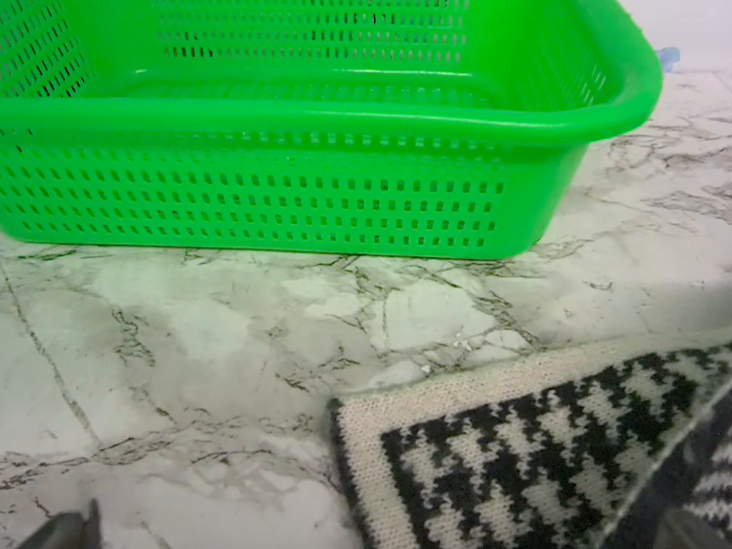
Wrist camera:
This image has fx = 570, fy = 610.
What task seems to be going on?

The gripper seems to be handling a piece of knitted fabric, perhaps to fold it or put it away.

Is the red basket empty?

The basket is green, not red, and nothing can be seen in the part of it that's in view.

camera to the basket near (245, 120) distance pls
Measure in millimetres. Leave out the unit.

213

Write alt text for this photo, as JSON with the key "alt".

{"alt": "A green plastic basket and a black and white houndstooth knit cloth on a marble-patterned surface"}

